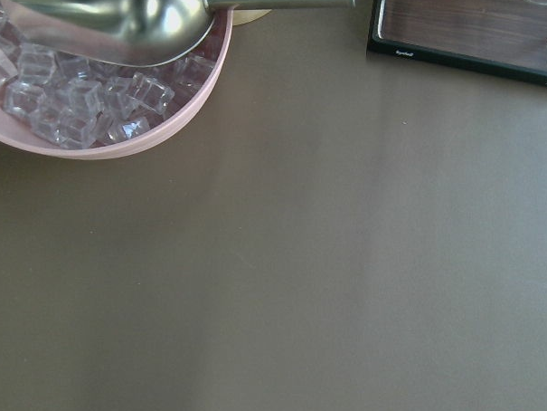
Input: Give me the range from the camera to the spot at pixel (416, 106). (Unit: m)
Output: 0.376 m.
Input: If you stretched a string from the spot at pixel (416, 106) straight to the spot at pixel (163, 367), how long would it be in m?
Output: 0.309 m.
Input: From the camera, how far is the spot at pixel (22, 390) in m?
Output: 0.321 m.
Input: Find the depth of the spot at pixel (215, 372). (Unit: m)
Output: 0.331 m.
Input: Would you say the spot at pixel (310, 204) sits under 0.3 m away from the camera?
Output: No.
